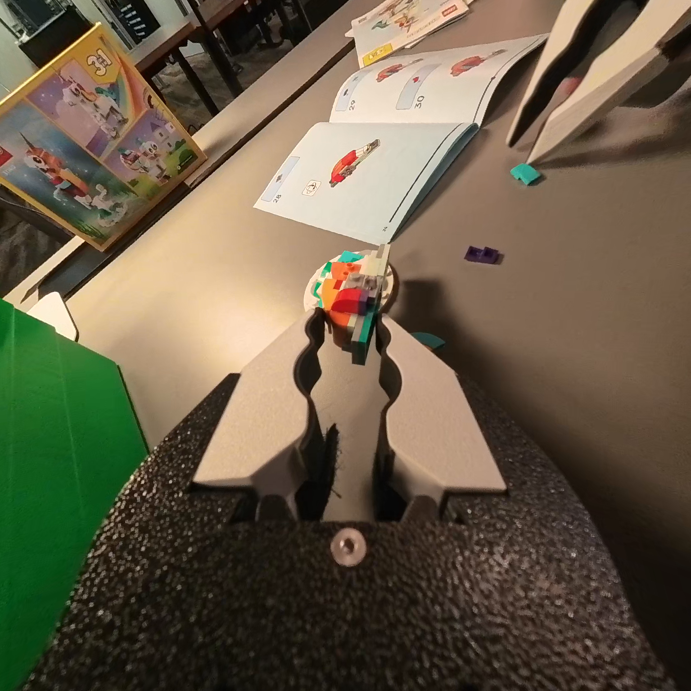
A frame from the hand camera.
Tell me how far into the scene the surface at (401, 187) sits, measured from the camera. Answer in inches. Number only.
8.5

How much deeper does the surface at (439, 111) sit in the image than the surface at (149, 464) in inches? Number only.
7.0

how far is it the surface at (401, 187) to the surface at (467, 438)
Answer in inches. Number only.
7.9

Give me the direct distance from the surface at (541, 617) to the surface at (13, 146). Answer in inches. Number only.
20.1

